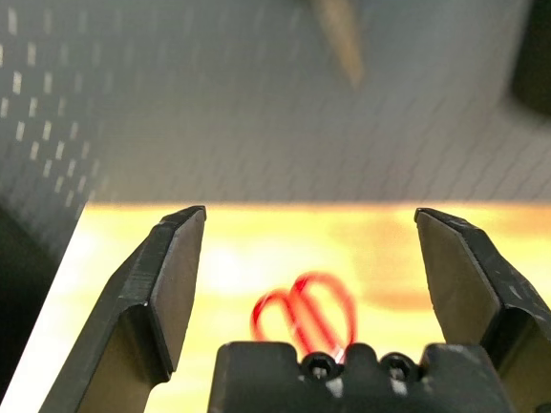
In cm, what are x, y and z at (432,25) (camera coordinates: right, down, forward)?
(10.8, -12.6, 25.1)

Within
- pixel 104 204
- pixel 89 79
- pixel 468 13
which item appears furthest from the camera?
pixel 104 204

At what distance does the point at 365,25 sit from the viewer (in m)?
0.253

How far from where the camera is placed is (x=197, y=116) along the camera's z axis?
0.314 meters

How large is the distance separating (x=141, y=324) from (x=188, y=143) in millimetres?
275

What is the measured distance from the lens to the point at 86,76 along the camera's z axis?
285mm

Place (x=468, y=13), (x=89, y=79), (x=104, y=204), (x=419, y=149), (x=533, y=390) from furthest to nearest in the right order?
(x=104, y=204) > (x=419, y=149) > (x=89, y=79) > (x=468, y=13) > (x=533, y=390)

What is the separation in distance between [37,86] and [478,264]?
0.330m

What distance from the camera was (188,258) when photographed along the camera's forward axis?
0.352 feet

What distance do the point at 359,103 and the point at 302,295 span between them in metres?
0.182

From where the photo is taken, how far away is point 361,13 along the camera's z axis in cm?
24.6

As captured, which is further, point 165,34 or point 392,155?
point 392,155

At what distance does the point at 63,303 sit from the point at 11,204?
13.5cm

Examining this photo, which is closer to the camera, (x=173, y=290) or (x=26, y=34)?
(x=173, y=290)

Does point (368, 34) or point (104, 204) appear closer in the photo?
point (368, 34)

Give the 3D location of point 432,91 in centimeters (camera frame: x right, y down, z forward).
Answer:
(12.5, -9.3, 29.3)

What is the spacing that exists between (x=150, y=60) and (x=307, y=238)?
0.741 ft

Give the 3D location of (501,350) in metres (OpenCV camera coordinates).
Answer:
(0.048, 0.031, 0.079)

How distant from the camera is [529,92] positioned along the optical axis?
18.5 centimetres

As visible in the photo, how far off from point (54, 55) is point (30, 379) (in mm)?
263

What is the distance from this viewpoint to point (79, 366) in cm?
6.5

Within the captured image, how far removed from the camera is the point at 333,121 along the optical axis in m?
0.318

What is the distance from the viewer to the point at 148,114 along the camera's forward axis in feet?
1.026
